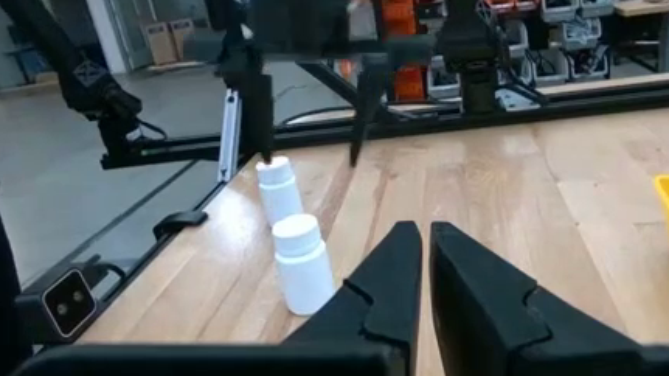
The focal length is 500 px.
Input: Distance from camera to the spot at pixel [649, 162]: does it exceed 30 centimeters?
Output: Yep
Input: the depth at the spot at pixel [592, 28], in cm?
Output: 208.2 centimeters
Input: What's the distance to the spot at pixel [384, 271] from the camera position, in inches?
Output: 3.1 inches
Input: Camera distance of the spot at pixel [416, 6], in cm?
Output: 241.4 centimeters
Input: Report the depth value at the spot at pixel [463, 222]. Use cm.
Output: 48.5 centimeters
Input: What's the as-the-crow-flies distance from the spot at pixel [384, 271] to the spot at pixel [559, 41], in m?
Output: 2.408 meters
